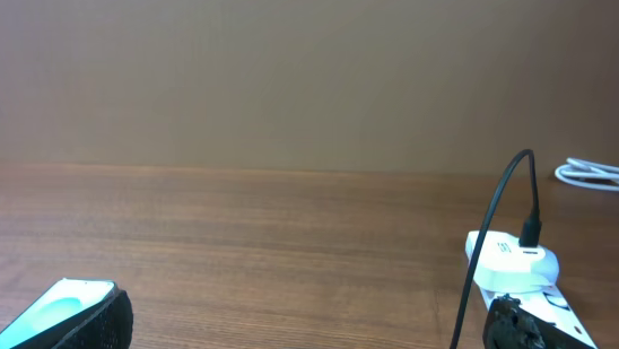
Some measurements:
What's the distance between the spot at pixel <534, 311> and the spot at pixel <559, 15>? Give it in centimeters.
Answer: 43.8
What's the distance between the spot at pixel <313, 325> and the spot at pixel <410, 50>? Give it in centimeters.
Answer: 42.9
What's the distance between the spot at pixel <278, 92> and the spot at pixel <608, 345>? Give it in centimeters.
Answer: 51.5
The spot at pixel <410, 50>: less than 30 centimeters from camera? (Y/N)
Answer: N.
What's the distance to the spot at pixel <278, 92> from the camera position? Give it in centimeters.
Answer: 61.0
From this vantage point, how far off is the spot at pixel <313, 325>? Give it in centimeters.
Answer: 33.3
